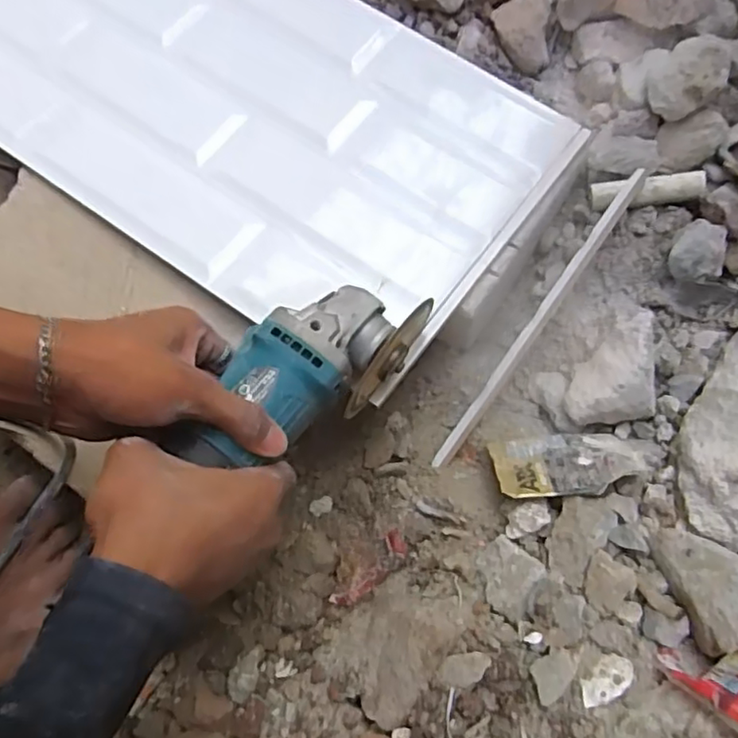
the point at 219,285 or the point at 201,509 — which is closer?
the point at 201,509

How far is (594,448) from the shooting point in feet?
1.493

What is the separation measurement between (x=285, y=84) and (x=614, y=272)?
321 millimetres

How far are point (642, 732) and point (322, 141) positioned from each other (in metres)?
0.491

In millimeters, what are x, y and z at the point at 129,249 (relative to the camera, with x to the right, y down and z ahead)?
(-190, -92, 544)

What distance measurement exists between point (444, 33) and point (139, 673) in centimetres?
62.0

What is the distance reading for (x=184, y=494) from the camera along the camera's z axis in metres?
0.341

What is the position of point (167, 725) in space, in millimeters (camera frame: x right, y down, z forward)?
(-148, 263, 451)

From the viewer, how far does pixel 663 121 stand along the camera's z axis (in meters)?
0.538

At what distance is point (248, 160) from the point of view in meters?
0.563

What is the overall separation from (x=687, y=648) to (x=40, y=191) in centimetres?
59.4

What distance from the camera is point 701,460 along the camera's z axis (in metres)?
0.432

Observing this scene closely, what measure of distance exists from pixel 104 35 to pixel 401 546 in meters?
0.512

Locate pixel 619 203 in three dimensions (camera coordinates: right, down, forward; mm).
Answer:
(204, -131, 525)

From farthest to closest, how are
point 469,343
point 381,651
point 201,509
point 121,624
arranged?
point 469,343
point 381,651
point 201,509
point 121,624

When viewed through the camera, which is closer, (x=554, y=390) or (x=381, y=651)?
(x=381, y=651)

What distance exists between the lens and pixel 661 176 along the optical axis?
52.9cm

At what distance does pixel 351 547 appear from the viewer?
0.479 metres

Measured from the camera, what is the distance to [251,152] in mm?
565

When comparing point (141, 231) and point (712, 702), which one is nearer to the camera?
point (712, 702)

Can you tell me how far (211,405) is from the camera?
36.5 centimetres

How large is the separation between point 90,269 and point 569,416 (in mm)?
396

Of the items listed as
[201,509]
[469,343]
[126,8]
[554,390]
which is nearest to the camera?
[201,509]
